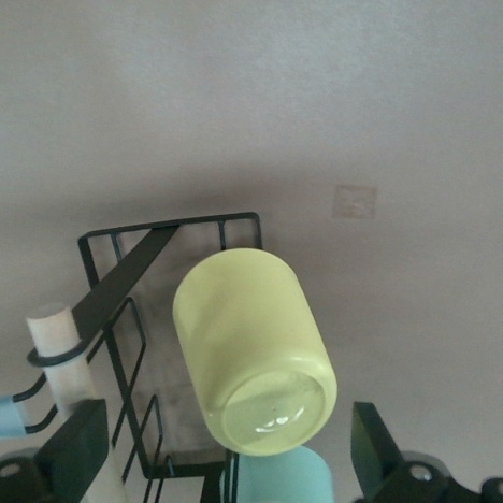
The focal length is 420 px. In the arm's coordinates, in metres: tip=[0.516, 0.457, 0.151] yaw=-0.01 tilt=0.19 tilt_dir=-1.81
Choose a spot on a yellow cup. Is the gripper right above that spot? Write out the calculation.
Yellow cup: at (253, 348)
Going straight down, the gripper lands at: (235, 398)
Error right in the image ≈ 0.007 m
Error up in the image ≈ 0.018 m
Image right, in the arm's axes = (cos(yaw), sin(yaw)) = (cos(-0.01), sin(-0.01)) = (1.000, -0.010)
Image up, in the arm's axes = (-sin(yaw), cos(yaw)) = (0.010, 1.000)
Move = error right × image right + error up × image up = 0.007 × (1.000, -0.010) + 0.018 × (0.010, 1.000) = (0.007, 0.018) m
Target = tip + move = (0.516, 0.457) + (0.007, 0.018) = (0.523, 0.475) m
Length of the move = √(0.007² + 0.018²) = 0.019 m
Lined up (within 0.02 m)? 0.019 < 0.02, so yes
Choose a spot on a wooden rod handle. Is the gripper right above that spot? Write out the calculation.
Wooden rod handle: at (71, 383)
Going straight down, the gripper lands at: (235, 398)
Error right in the image ≈ -0.052 m
Error up in the image ≈ 0.024 m
Image right, in the arm's axes = (cos(yaw), sin(yaw)) = (cos(-0.01), sin(-0.01)) = (1.000, -0.010)
Image up, in the arm's axes = (-sin(yaw), cos(yaw)) = (0.010, 1.000)
Move = error right × image right + error up × image up = -0.052 × (1.000, -0.010) + 0.024 × (0.010, 1.000) = (-0.052, 0.025) m
Target = tip + move = (0.516, 0.457) + (-0.052, 0.025) = (0.464, 0.482) m
Length of the move = √((-0.052)² + 0.025²) = 0.058 m
Lined up (within 0.02 m)? 0.058 ≥ 0.02, so no
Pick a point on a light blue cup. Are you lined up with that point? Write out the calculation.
Light blue cup: at (279, 485)
Going straight down, the gripper lands at: (235, 398)
Error right in the image ≈ 0.019 m
Error up in the image ≈ -0.091 m
Image right, in the arm's axes = (cos(yaw), sin(yaw)) = (cos(-0.01), sin(-0.01)) = (1.000, -0.010)
Image up, in the arm's axes = (-sin(yaw), cos(yaw)) = (0.010, 1.000)
Move = error right × image right + error up × image up = 0.019 × (1.000, -0.010) + (-0.091) × (0.010, 1.000) = (0.018, -0.091) m
Target = tip + move = (0.516, 0.457) + (0.018, -0.091) = (0.534, 0.366) m
Length of the move = √(0.018² + (-0.091)²) = 0.093 m
Lined up (within 0.02 m)? 0.093 ≥ 0.02, so no
